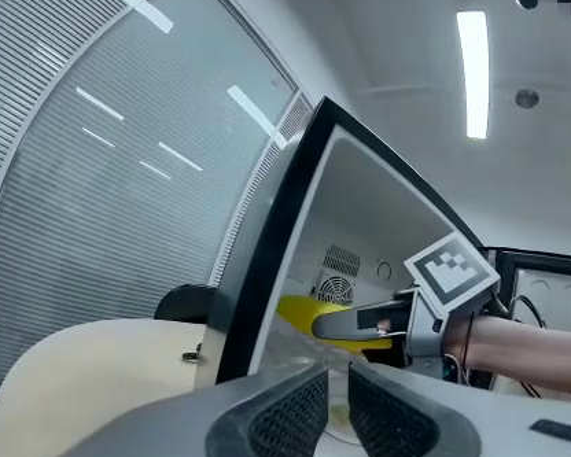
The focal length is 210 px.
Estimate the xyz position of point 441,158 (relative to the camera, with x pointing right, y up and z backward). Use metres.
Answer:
(2.191, 1.116, -2.440)

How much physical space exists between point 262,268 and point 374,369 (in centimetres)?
9.9

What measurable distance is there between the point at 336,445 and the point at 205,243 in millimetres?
1106

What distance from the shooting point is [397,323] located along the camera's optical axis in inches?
6.27

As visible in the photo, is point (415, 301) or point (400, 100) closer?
point (415, 301)

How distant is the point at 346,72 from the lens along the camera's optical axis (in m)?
1.915

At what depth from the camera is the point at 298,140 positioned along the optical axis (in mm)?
177

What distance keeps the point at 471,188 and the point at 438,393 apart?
319.1 centimetres

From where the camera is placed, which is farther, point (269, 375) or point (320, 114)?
point (320, 114)

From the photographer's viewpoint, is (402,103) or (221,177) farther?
(402,103)

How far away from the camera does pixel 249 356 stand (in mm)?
137

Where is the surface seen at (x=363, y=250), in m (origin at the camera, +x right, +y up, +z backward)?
(0.165, -0.046, -0.421)

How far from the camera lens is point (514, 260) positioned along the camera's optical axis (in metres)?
0.218

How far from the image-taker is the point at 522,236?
4.590ft

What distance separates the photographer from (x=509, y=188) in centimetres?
166.0

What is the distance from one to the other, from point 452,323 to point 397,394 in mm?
149

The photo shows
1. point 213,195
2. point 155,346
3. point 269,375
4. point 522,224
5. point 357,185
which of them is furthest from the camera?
point 522,224

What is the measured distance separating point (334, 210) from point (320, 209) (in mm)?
24

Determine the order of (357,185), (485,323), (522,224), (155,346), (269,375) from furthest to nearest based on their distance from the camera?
(522,224) → (155,346) → (357,185) → (485,323) → (269,375)

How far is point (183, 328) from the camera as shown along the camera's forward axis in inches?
27.44

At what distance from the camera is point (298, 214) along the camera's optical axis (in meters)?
0.163

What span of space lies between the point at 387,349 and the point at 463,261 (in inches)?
4.56

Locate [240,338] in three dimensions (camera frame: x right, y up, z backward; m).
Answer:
(-0.035, -0.077, -0.138)
